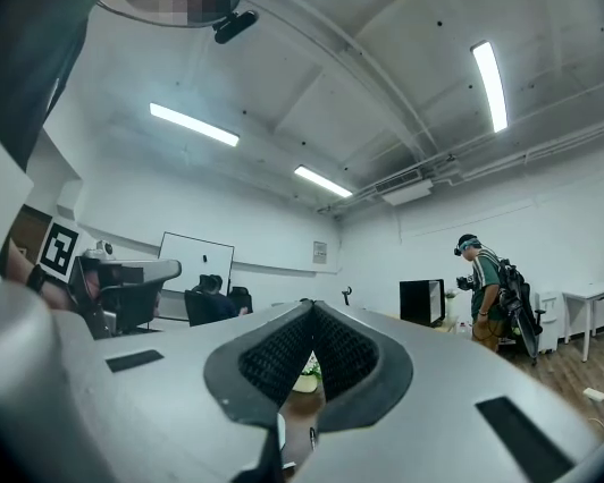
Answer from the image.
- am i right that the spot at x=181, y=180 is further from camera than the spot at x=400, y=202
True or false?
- False.
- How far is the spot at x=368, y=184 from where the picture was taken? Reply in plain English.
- Its depth is about 3.75 m.
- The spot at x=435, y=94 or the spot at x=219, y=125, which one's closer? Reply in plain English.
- Looks like the spot at x=435, y=94.
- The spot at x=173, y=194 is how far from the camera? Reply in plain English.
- That's 2.73 m.
